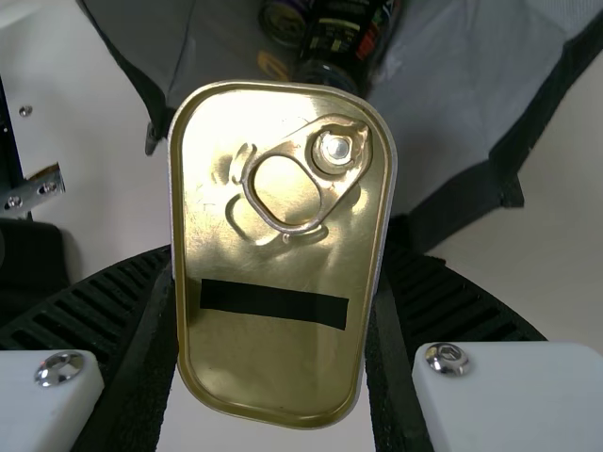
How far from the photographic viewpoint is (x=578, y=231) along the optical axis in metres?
0.282

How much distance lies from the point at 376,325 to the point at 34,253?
32.9 cm

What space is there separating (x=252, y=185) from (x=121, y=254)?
0.288 metres

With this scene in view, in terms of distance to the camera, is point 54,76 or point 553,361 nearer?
point 553,361

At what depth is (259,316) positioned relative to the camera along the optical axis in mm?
97

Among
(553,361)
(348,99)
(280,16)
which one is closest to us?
(553,361)

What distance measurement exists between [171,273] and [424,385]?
69 mm

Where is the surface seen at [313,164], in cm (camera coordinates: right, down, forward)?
(0.3, -1.4, 8.8)

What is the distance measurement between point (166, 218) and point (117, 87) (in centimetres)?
17.2

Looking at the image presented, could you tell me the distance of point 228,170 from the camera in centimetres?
9.1

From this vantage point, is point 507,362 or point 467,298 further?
point 467,298

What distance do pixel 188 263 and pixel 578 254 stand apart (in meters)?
0.299

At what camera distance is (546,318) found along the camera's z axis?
0.876 feet

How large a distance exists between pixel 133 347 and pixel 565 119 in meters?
0.368

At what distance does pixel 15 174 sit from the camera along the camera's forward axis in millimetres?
378

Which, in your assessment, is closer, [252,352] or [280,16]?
[252,352]

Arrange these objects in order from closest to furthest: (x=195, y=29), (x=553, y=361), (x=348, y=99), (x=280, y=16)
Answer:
(x=553, y=361), (x=348, y=99), (x=195, y=29), (x=280, y=16)

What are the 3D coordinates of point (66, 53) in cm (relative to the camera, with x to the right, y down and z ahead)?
(-27.2, -19.9, 42.3)

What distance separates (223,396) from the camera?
0.338 feet

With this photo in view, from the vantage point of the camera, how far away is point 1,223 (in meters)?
0.295

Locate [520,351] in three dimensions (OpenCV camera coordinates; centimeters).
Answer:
(3.8, 2.2, 6.4)

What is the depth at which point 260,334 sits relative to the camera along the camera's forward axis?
0.098 metres

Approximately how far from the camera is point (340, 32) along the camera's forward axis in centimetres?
29.3
